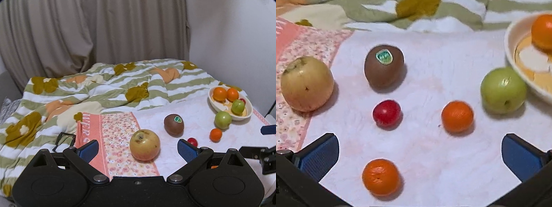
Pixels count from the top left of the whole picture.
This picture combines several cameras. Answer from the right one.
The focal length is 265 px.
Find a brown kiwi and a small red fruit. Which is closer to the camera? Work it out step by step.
Brown kiwi: at (384, 67), depth ≈ 33.1 cm
Small red fruit: at (386, 113), depth ≈ 29.6 cm
Compare the depths: 29.6 < 33.1
Closer: small red fruit
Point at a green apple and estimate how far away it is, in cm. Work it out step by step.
Location: (503, 90)
Edges: (500, 67), (507, 115)
Size in pixels = √((507 − 500)² + (115 − 67)²) = 49 px
Real size ≈ 5.6 cm
Distance = focal length × real size / size in pixels = 265 × 5.6 / 49 = 30.3 cm
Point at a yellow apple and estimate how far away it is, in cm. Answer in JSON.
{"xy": [307, 84], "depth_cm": 30.0}
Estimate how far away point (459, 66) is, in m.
0.368
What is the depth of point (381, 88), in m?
0.351
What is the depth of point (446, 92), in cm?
33.6
